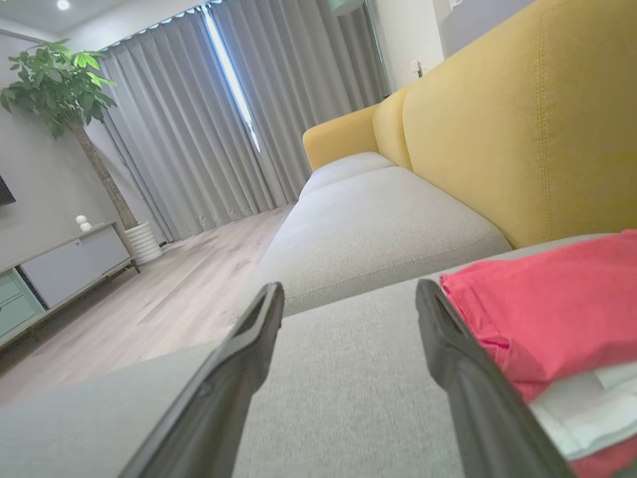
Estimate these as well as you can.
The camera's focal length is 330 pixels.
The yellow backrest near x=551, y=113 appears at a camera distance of 0.45 metres.
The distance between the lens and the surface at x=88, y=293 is 2.92 metres.
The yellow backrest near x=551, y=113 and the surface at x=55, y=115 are 3.55 metres apart.
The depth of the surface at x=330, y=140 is 2.76 metres.
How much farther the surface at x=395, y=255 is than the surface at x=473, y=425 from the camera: 0.53 metres.
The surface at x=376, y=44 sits 3.28 metres from the camera.
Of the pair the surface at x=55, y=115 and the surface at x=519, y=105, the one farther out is the surface at x=55, y=115.
